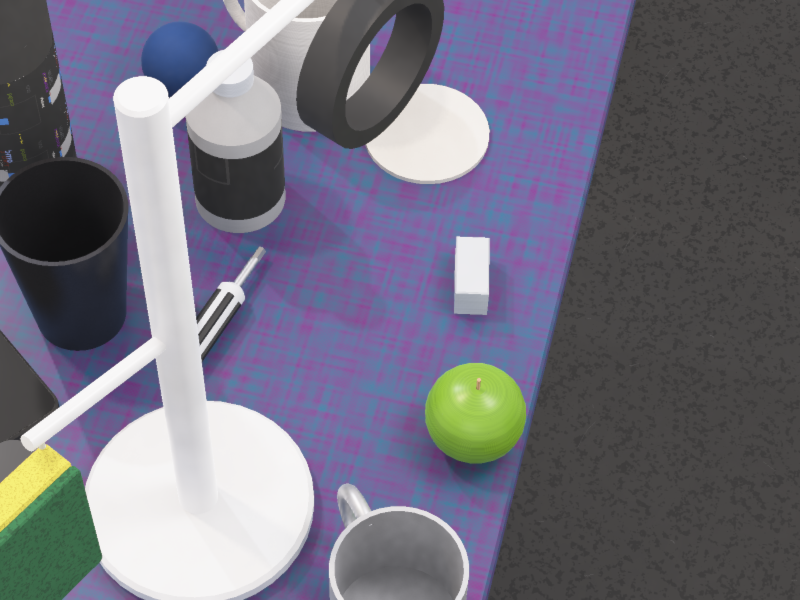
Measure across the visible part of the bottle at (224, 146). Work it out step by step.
Actual span ~ 6.2 cm
Endpoints: (189, 150), (282, 142)
Apparent span = sqrt((282 - 189)**2 + (150 - 142)**2) = 93 px
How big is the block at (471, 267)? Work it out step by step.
Actual span ~ 5.2 cm
Endpoints: (471, 237), (471, 313)
Apparent span = 313 - 237 = 76 px
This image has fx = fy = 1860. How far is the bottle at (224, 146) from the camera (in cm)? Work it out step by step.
Depth = focal length * actual span / apparent span = 1860 * 6.2 / 93 = 124.0 cm
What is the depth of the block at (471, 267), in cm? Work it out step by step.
Depth = focal length * actual span / apparent span = 1860 * 5.2 / 76 = 127.3 cm
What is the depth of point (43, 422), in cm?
94.1
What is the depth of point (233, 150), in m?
1.216
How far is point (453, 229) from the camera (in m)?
1.296
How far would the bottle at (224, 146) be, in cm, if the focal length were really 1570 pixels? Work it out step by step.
Depth = focal length * actual span / apparent span = 1570 * 6.2 / 93 = 104.7 cm
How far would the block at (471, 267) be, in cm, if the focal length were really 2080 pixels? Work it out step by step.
Depth = focal length * actual span / apparent span = 2080 * 5.2 / 76 = 142.3 cm
